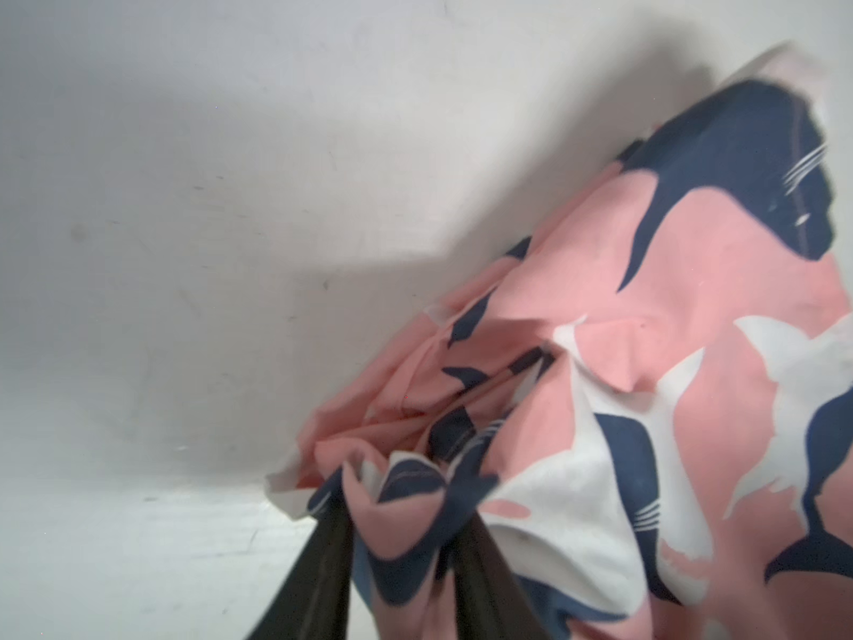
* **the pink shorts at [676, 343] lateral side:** right
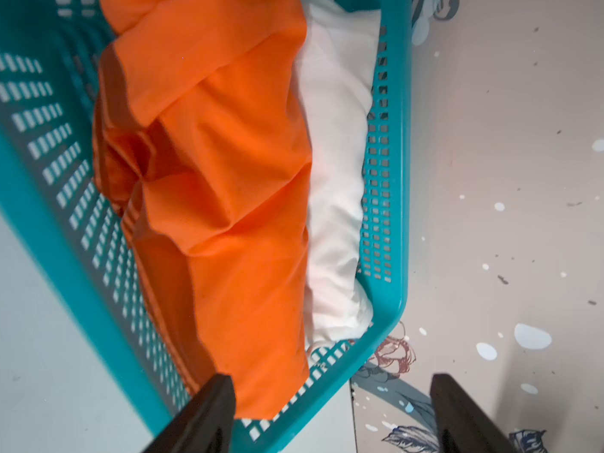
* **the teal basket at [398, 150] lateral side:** right
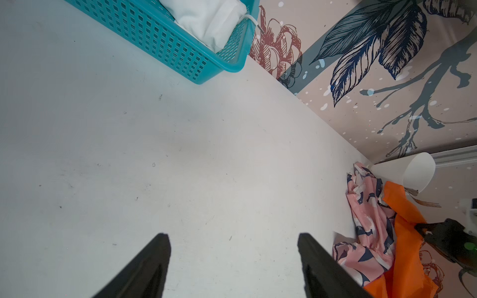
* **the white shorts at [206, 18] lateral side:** left
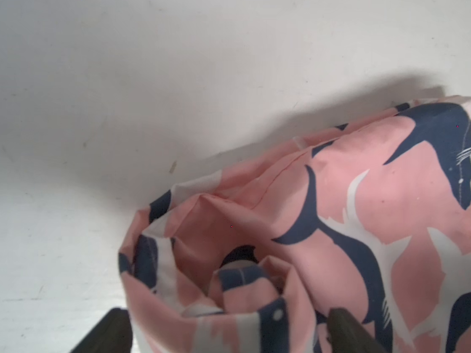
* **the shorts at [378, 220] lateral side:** right
